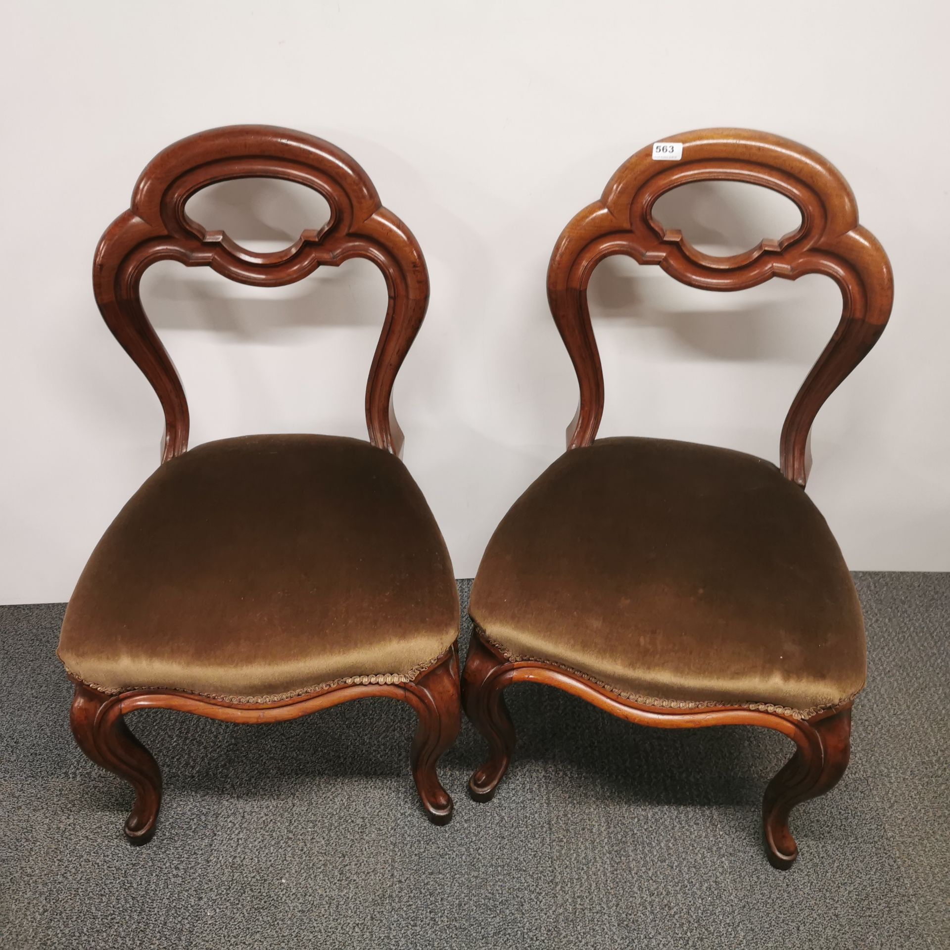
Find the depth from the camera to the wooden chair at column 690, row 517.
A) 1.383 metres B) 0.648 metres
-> A) 1.383 metres
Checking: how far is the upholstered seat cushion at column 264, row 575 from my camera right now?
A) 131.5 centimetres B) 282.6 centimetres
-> A) 131.5 centimetres
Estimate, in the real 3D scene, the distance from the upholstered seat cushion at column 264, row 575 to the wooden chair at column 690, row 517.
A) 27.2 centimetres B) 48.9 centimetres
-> B) 48.9 centimetres
